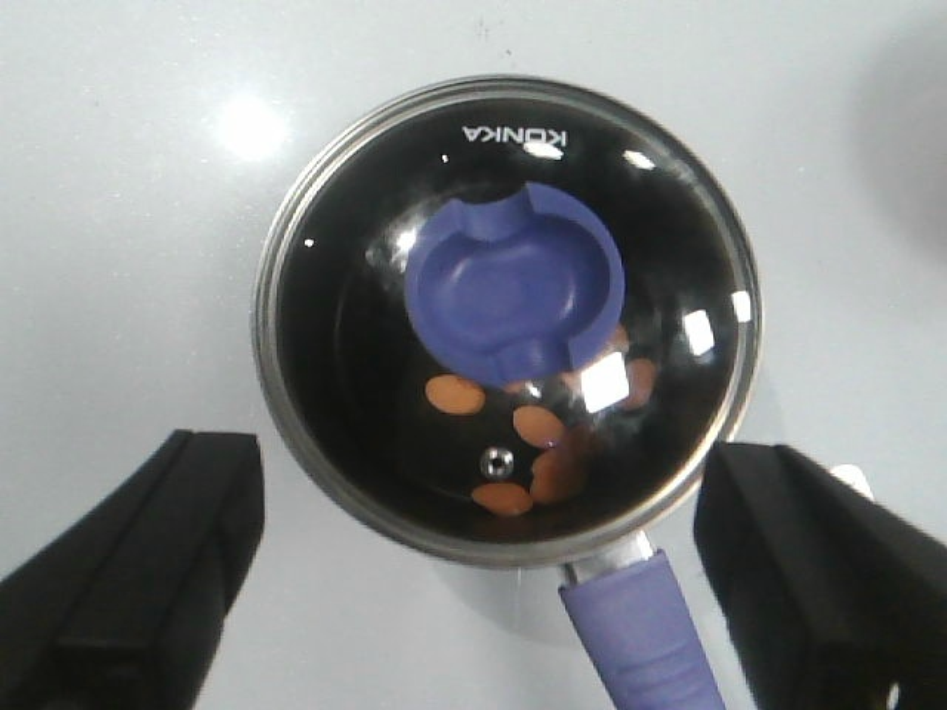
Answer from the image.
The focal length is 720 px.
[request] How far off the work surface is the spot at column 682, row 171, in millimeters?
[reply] 92
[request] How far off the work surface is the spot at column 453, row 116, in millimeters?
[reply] 92
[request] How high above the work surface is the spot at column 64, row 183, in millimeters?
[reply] 0
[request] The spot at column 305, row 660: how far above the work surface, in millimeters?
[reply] 0
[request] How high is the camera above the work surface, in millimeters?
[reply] 335
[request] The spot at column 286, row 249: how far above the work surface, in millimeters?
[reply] 88
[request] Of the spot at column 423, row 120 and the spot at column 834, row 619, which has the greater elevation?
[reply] spot at column 834, row 619
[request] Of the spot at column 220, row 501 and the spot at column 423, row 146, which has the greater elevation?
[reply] spot at column 220, row 501
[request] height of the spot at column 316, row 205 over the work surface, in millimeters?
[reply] 88
